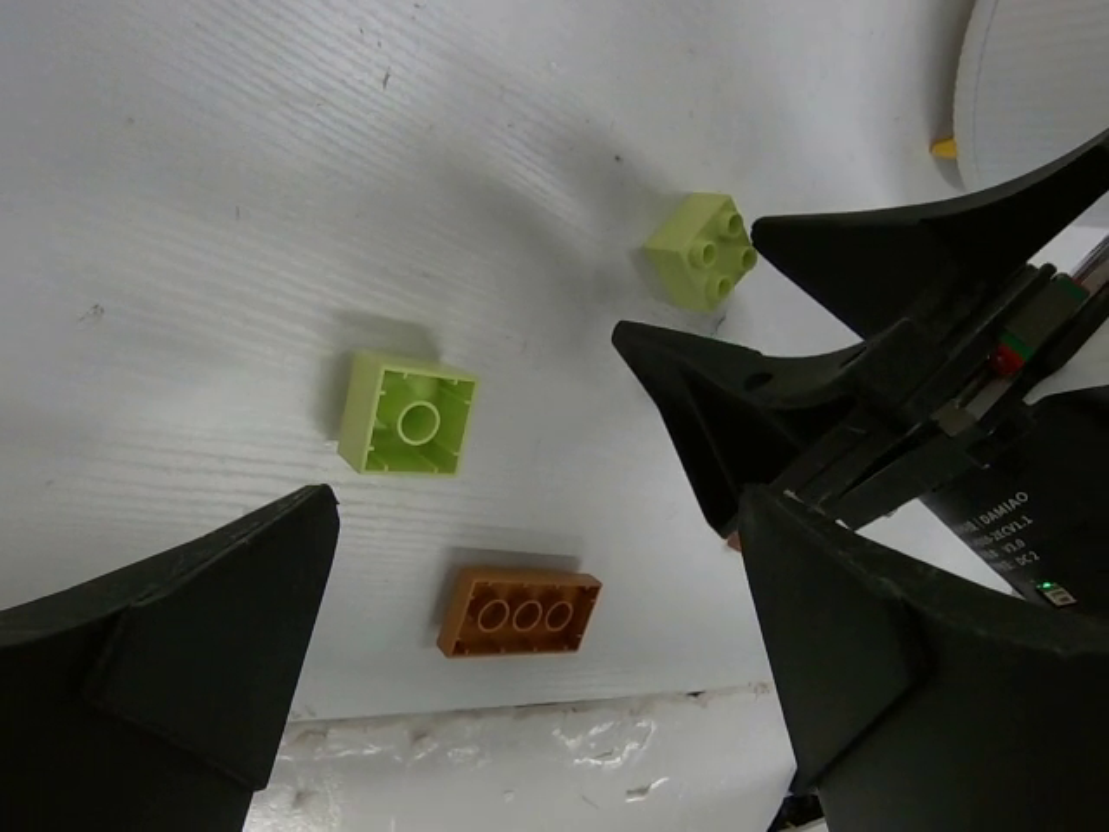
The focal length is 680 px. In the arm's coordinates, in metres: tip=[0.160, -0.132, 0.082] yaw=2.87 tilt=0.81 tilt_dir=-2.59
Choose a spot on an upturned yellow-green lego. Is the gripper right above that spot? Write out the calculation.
Upturned yellow-green lego: at (409, 416)
Spot straight below the gripper: (419, 428)
Offset right in the image: about -0.001 m
Offset up in the image: about 0.003 m
Image right, in the arm's axes = (cos(yaw), sin(yaw)) = (cos(2.87), sin(2.87)) = (-0.963, 0.268)
Image up, in the arm's axes = (-sin(yaw), cos(yaw)) = (-0.268, -0.963)
Move = offset right * image right + offset up * image up = -0.001 * (-0.963, 0.268) + 0.003 * (-0.268, -0.963) = (0.000, -0.003) m
New position = tip + move = (0.160, -0.132) + (0.000, -0.003) = (0.160, -0.135) m
Length of the move = sqrt(0.000^2 + (-0.003)^2) = 0.003 m
Lined up (within 0.02 m)? 0.003 < 0.02, so yes
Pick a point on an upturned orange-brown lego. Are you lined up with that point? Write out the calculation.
Upturned orange-brown lego: at (518, 612)
Spot straight below the gripper: (419, 428)
Offset right in the image: about 0.038 m
Offset up in the image: about -0.084 m
Image right, in the arm's axes = (cos(yaw), sin(yaw)) = (cos(2.87), sin(2.87)) = (-0.963, 0.268)
Image up, in the arm's axes = (-sin(yaw), cos(yaw)) = (-0.268, -0.963)
Move = offset right * image right + offset up * image up = 0.038 * (-0.963, 0.268) + (-0.084) * (-0.268, -0.963) = (-0.014, 0.091) m
New position = tip + move = (0.160, -0.132) + (-0.014, 0.091) = (0.146, -0.041) m
Length of the move = sqrt((-0.014)^2 + 0.091^2) = 0.092 m
Lined up (within 0.02 m)? 0.092 >= 0.02, so no
